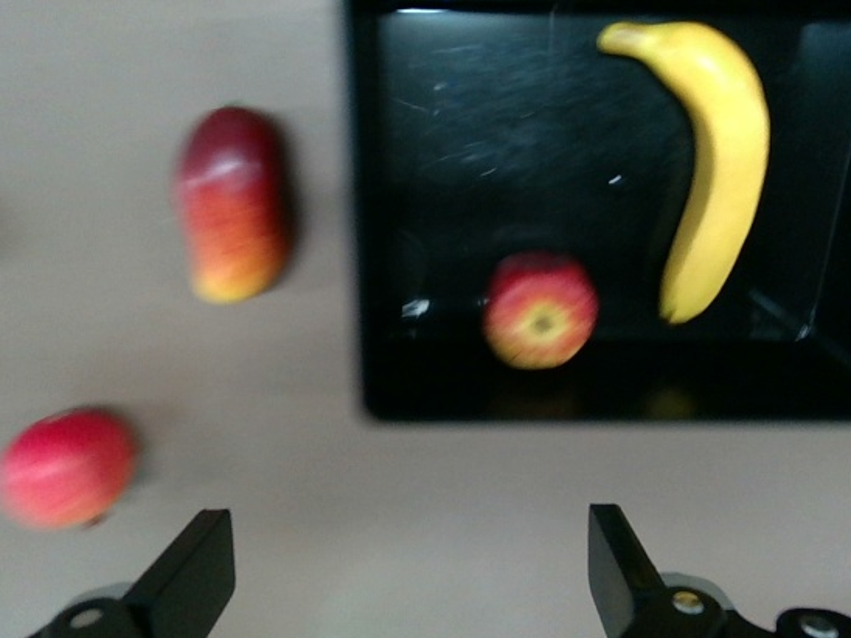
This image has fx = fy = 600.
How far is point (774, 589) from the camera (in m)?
0.512
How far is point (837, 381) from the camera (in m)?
0.376
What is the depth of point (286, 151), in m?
0.384
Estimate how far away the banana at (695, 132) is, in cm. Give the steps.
Physical size ~ 15.5 cm
Endpoints: (670, 22), (729, 275)
Size in the image = sqrt((729 - 670)**2 + (275 - 22)**2) = 260 px
Distance = focal length * physical size / size in the image = 600 * 15.5 / 260 = 35.8 cm
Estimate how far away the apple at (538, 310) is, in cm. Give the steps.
Physical size ~ 6.7 cm
Endpoints: (486, 304), (597, 318)
Size in the image = sqrt((597 - 486)**2 + (318 - 304)**2) = 112 px
Distance = focal length * physical size / size in the image = 600 * 6.7 / 112 = 35.9 cm
